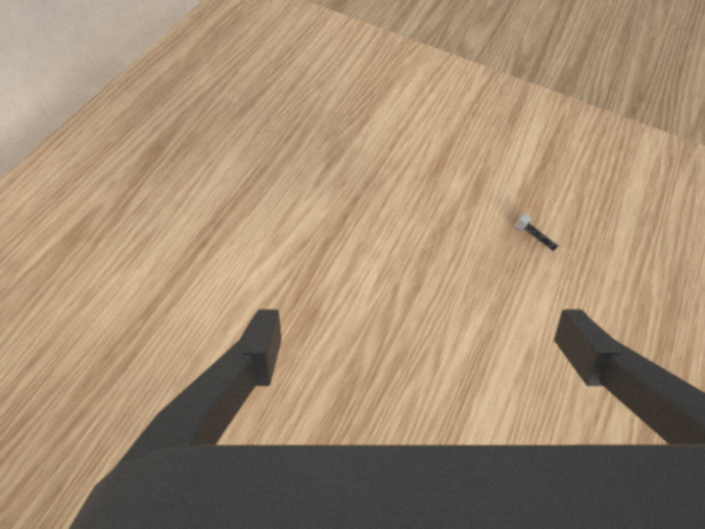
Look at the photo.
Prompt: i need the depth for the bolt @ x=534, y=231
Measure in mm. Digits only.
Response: 232

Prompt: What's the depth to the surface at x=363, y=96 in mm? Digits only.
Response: 284

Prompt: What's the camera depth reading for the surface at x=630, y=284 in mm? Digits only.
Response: 226

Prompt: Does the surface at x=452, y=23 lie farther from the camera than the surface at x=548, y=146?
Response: yes

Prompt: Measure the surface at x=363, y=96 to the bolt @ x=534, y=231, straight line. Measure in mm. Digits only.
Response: 147

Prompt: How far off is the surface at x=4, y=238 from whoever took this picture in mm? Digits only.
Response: 231

